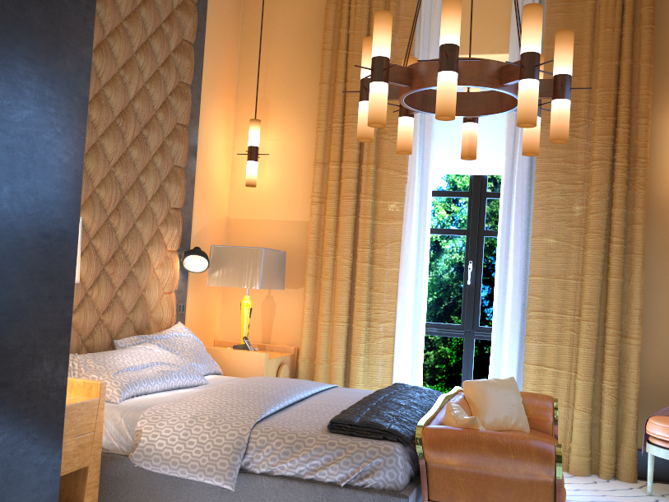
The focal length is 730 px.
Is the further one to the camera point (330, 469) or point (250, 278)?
point (250, 278)

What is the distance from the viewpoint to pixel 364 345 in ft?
17.8

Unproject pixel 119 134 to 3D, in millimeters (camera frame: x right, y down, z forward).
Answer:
(-1274, -690, 4334)

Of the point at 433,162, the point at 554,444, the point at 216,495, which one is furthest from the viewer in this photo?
the point at 433,162

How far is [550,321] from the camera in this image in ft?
16.9

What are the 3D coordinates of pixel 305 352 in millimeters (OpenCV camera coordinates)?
(-221, 779, 5575)

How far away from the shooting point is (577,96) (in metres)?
5.17

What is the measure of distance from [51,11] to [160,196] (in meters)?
2.88

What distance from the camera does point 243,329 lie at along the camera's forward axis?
213 inches

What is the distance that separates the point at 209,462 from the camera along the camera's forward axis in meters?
3.21

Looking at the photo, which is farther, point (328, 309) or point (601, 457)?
point (328, 309)

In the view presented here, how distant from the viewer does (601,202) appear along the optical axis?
5.01 m

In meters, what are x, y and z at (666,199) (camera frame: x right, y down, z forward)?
(2.32, -0.36, 5.10)

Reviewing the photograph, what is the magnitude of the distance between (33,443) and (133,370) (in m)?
1.95

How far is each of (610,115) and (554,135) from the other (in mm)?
1819

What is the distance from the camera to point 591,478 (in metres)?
4.89

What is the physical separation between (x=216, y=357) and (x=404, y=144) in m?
2.19

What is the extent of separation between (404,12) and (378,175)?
1.25m

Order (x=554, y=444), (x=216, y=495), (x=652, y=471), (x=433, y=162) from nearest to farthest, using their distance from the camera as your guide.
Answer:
(x=554, y=444)
(x=216, y=495)
(x=652, y=471)
(x=433, y=162)

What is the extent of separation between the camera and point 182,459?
3.23m

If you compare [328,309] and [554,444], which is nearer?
[554,444]

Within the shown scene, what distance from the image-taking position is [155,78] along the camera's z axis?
4.71 metres

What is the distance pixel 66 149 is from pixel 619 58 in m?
4.19
